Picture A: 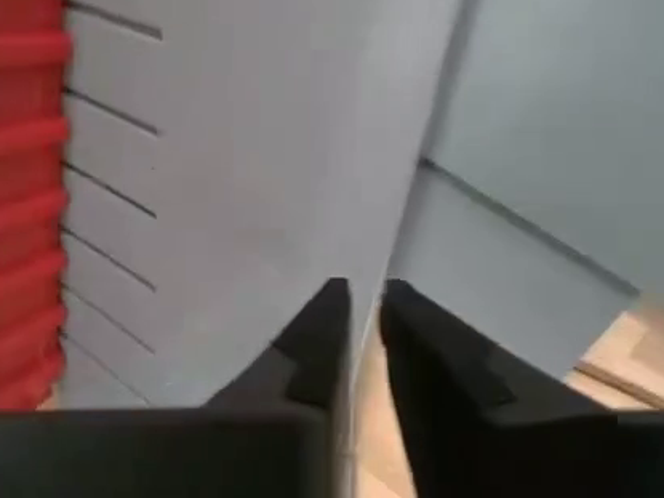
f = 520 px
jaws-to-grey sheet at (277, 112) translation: Left by 2.2 cm, up by 3.0 cm, forward by 5.1 cm
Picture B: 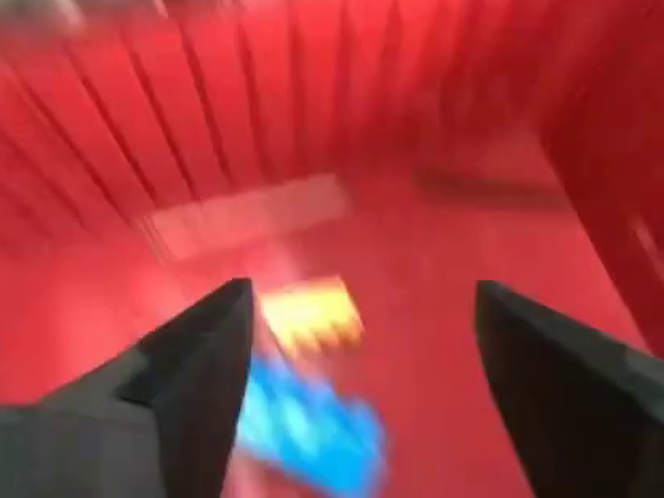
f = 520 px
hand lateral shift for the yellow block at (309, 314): Left by 1.9 cm
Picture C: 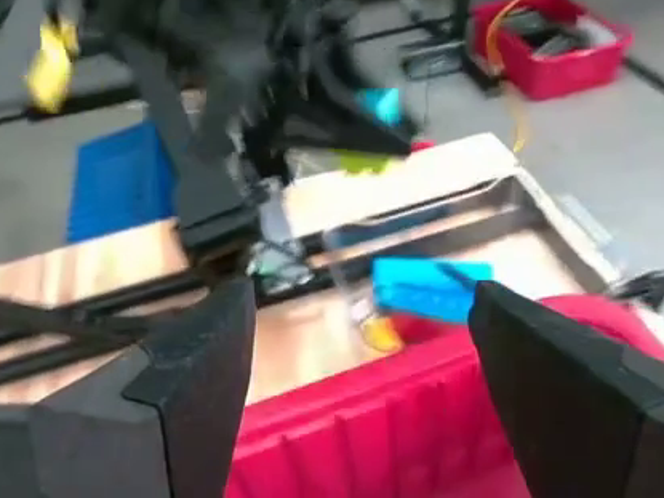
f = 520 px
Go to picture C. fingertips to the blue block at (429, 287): 42.3 cm
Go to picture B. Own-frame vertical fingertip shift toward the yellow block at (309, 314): Down
